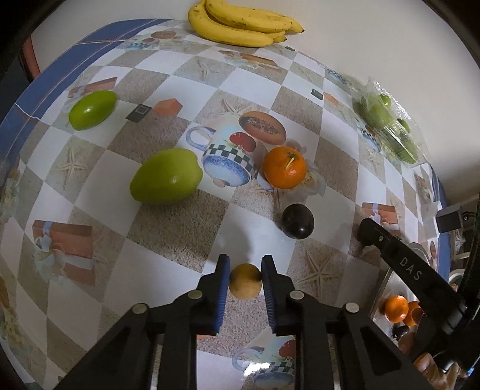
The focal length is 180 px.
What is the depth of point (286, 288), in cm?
8.6
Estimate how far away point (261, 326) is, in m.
0.131
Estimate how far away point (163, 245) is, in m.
0.131
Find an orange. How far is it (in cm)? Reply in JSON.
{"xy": [284, 165], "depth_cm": 13.9}
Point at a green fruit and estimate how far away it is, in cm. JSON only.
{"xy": [170, 175], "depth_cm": 11.2}
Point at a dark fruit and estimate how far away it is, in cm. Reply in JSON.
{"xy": [297, 218], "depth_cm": 14.0}
